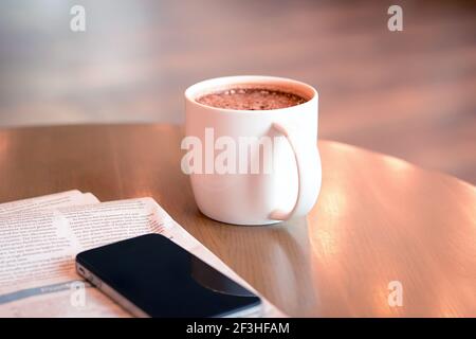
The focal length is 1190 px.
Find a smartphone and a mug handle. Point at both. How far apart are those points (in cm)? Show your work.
Smartphone: at (163, 281), depth: about 66.7 cm
Mug handle: at (303, 176), depth: about 73.8 cm
Difference in the image plane: about 10.1 cm
Depth difference = 73.8 - 66.7 = 7.1 cm
Distance = sqrt(difference in the image plane^2 + depth difference^2) = sqrt(10.1^2 + 7.1^2) = 12.3 cm
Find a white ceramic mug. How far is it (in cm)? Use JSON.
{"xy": [256, 124], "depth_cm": 74.4}
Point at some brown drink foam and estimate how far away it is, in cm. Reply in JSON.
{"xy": [251, 99], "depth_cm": 79.8}
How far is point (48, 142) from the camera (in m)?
0.90
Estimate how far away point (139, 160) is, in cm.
86.6
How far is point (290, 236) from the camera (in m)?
0.76
